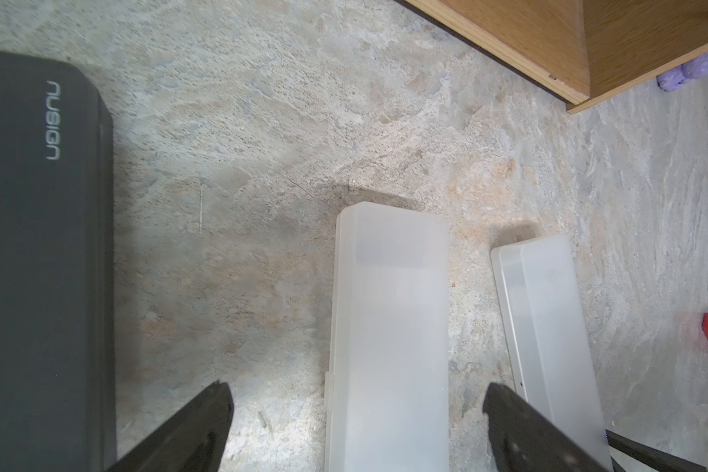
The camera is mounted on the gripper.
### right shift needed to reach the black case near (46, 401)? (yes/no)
No

